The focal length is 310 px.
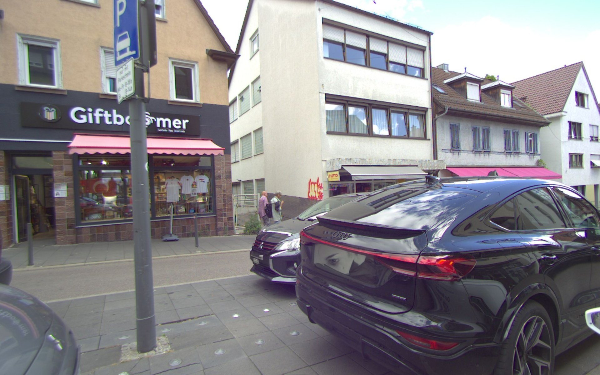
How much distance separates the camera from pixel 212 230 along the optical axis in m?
11.7

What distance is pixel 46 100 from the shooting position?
30.2 ft

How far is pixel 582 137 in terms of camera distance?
28.5m

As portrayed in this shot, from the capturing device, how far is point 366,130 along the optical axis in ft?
52.6

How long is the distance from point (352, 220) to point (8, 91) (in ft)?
36.9

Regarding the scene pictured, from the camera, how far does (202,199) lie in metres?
13.0

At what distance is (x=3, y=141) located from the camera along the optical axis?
8698mm

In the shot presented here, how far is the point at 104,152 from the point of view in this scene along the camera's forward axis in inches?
391

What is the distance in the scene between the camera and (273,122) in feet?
60.7

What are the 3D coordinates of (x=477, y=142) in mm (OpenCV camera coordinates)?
(11768, -3052, 20681)

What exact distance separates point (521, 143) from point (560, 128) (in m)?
6.16

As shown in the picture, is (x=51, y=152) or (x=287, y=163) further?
(x=287, y=163)

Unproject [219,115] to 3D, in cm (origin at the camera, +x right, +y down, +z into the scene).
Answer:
(-318, -276, 1186)

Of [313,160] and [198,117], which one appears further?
[313,160]

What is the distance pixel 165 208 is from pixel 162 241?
1640mm

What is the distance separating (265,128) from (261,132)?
0.69 metres

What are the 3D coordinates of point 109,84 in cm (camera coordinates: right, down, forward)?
(-180, -95, 288)

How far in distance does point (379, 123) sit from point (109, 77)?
1538 centimetres

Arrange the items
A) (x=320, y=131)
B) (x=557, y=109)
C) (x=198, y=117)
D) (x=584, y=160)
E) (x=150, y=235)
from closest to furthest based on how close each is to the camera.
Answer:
(x=150, y=235), (x=198, y=117), (x=320, y=131), (x=557, y=109), (x=584, y=160)

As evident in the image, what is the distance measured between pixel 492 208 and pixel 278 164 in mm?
16349

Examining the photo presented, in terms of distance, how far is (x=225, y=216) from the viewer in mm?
11962

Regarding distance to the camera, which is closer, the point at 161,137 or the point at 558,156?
the point at 161,137

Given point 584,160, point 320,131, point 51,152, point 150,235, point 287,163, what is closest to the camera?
point 51,152
